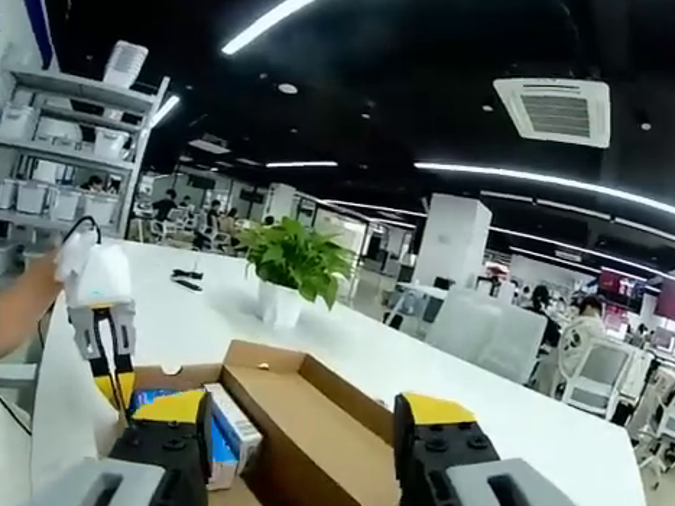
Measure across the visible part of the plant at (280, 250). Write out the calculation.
Physical size ≈ 33.6 cm
Opposite edges: (240, 232), (335, 275)
Size in the image = √((335 - 240)² + (275 - 232)²) = 104 px
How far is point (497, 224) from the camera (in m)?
4.801
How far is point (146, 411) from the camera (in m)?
0.084
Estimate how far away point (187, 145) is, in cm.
513.9
